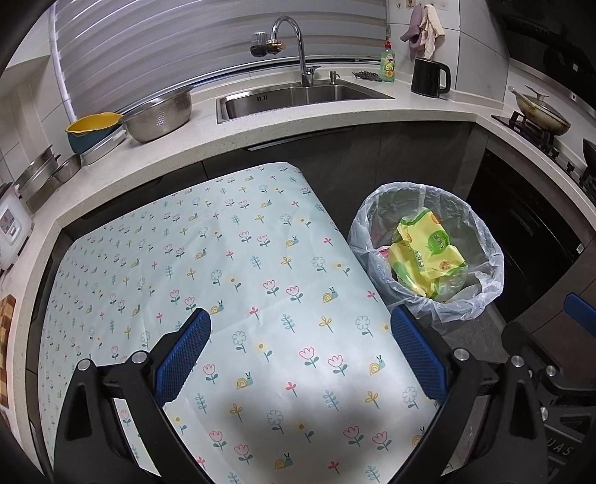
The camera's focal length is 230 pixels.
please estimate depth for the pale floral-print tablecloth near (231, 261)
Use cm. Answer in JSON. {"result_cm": 31.1}
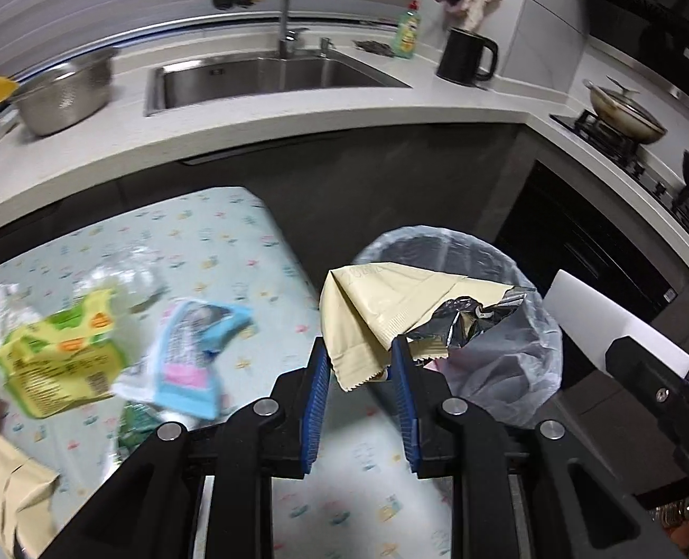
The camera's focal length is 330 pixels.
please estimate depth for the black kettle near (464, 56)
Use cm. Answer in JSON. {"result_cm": 71.8}
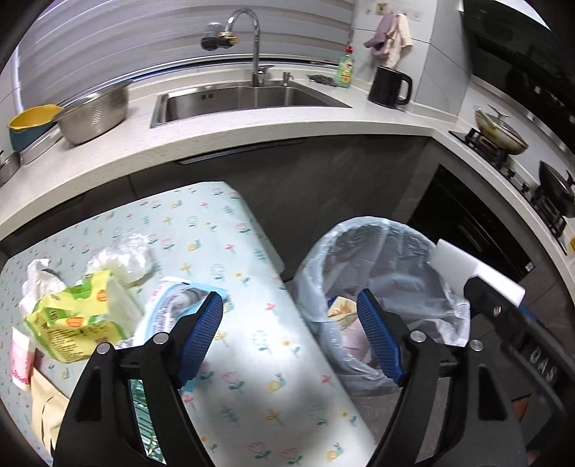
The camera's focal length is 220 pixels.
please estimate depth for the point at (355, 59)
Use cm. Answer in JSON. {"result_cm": 86.2}
